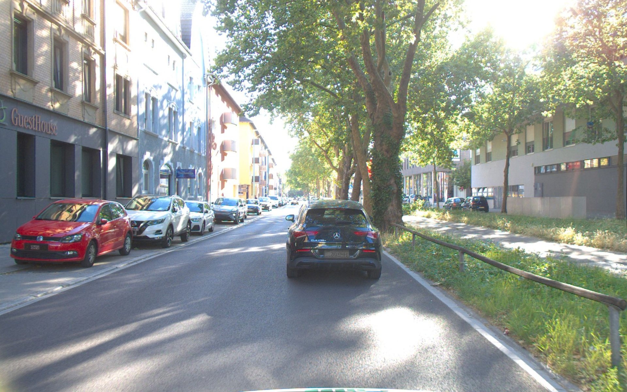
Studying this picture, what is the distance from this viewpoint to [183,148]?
3778 cm

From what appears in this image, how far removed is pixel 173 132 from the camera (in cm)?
3500

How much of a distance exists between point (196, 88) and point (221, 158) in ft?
39.9

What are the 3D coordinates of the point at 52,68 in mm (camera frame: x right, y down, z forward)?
(-9490, -4222, 18791)

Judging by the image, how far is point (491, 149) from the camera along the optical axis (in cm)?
6021

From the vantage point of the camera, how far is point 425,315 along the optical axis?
22.8 ft

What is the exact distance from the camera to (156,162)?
103 ft

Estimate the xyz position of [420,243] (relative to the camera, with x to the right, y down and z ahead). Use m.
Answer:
(2.93, 1.38, 15.14)

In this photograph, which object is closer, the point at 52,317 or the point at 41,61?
the point at 52,317

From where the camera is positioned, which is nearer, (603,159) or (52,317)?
(52,317)

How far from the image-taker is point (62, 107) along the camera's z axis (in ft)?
64.0

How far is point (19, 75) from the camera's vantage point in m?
16.5

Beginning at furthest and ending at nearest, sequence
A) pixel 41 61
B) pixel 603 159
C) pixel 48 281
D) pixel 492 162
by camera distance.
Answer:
pixel 492 162
pixel 603 159
pixel 41 61
pixel 48 281

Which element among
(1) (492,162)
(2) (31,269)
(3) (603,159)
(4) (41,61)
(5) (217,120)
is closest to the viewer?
(2) (31,269)

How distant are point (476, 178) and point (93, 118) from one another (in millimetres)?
52484

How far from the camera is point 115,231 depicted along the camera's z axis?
1332 cm

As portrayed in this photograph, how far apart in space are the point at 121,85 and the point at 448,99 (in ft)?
51.8

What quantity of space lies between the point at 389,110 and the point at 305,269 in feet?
37.7

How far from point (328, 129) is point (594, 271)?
4296cm

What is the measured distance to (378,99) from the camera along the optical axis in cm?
1909

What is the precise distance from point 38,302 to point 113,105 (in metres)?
17.7

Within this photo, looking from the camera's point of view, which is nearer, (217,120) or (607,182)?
(607,182)

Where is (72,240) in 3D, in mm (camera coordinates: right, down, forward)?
(-5341, 990, 11470)
